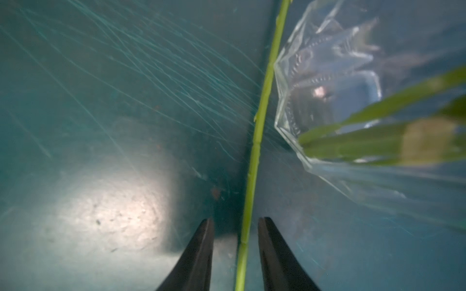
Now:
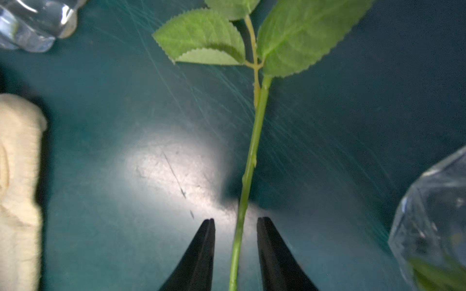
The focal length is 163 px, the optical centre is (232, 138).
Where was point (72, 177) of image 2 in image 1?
out of view
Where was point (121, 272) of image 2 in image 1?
out of view
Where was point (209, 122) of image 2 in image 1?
[56, 49]
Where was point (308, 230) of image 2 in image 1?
[209, 149]
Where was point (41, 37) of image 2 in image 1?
out of view
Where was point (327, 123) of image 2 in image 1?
[191, 31]
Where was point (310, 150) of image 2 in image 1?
[183, 62]
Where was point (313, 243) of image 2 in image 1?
[218, 161]
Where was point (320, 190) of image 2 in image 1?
[206, 102]
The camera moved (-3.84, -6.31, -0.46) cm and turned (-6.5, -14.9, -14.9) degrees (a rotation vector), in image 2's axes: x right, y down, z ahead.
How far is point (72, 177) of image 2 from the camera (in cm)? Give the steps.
Match in image 1: out of view, so can't triangulate
Depth ≈ 11.7 cm
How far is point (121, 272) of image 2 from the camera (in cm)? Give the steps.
Match in image 1: out of view, so can't triangulate
Depth ≈ 12.9 cm
